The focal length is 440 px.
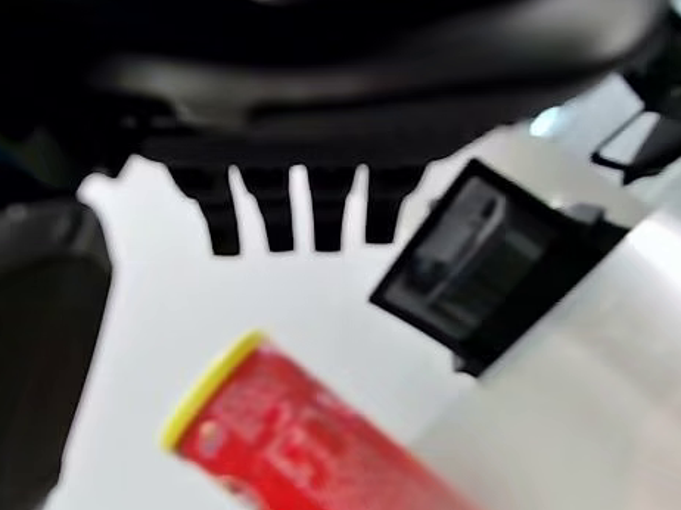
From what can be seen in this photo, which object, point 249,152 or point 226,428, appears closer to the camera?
point 249,152

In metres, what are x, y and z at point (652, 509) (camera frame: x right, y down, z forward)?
(0.164, 0.135, 0.242)

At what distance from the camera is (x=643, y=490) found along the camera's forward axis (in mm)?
258

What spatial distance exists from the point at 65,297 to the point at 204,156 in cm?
3.1

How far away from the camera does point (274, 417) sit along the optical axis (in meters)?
0.177

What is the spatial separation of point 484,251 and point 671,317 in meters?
0.744

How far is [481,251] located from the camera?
3.534 feet

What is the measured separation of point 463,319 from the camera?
1132mm

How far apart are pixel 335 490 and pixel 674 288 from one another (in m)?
0.335

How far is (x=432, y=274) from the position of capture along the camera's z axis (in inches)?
43.16

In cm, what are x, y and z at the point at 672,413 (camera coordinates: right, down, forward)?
(19.7, 9.5, 27.5)

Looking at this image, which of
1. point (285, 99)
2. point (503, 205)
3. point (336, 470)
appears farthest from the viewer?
point (503, 205)

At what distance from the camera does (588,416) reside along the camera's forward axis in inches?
14.22

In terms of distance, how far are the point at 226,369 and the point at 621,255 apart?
0.480 metres

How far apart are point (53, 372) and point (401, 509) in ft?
0.483

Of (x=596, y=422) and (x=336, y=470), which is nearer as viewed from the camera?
(x=336, y=470)

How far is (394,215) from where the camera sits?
126mm

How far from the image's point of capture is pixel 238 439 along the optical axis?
17.2 cm

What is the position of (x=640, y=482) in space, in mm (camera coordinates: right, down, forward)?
(171, 131, 262)

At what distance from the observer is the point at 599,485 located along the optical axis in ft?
0.971

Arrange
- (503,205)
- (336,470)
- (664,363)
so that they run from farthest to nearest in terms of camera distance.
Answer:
(503,205) → (664,363) → (336,470)

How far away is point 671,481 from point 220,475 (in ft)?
0.775

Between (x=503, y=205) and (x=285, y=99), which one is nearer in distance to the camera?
(x=285, y=99)
